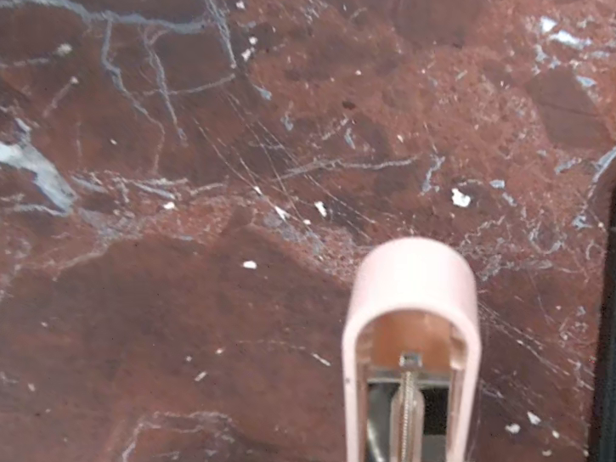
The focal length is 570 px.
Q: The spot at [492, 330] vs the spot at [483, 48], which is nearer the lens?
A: the spot at [492, 330]
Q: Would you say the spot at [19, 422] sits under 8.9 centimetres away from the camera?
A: no
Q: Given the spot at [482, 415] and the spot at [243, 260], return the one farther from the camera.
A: the spot at [243, 260]
